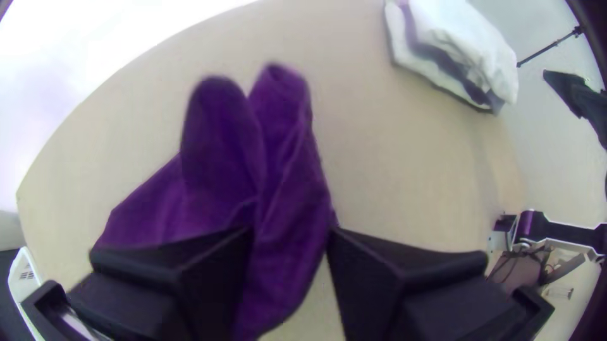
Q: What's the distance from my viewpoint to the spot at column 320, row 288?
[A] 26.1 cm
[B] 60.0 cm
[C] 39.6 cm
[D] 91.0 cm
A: [A] 26.1 cm
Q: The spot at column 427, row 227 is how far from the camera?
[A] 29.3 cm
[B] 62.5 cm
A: [A] 29.3 cm
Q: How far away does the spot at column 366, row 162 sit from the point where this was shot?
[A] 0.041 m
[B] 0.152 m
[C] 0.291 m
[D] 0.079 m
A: [C] 0.291 m
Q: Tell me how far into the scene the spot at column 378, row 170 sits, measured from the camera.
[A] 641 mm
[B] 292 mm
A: [B] 292 mm
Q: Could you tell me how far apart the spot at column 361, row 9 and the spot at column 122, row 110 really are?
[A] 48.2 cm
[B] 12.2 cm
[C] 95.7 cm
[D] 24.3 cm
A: [A] 48.2 cm
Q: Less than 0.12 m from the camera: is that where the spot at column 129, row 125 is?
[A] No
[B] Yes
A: [A] No
